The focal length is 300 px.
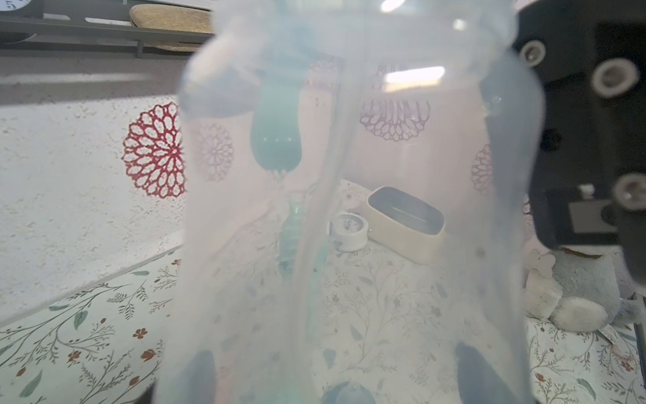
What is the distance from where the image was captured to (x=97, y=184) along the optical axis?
0.511m

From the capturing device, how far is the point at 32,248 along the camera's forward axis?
477 mm

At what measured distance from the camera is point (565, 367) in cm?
41.9

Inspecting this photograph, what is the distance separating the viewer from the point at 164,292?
1.683ft

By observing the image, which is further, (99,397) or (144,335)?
(144,335)

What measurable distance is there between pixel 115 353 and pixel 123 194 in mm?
240

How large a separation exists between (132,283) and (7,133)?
25.2cm

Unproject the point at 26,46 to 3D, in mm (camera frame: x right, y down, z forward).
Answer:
(-303, -151, 324)

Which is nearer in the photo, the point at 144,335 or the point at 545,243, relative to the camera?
the point at 545,243

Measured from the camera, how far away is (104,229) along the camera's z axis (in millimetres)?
539

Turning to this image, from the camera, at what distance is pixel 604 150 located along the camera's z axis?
0.063m

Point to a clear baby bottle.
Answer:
(353,198)

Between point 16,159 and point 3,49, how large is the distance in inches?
6.60

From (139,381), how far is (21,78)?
0.386 m

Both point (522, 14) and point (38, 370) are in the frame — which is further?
point (38, 370)

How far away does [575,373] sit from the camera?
16.19 inches

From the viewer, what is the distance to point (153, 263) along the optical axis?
569 mm

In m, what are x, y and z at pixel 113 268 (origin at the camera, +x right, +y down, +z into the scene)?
(-0.364, 0.108, 0.566)
